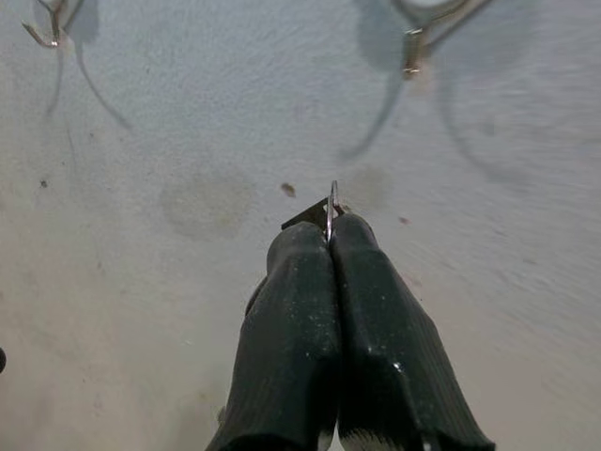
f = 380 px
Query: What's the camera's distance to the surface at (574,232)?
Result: 15.4 cm
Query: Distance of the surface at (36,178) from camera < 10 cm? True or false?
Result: false
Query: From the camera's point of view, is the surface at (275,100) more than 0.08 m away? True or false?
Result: true
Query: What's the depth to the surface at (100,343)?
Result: 36.2 cm
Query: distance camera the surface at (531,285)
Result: 17.1 cm
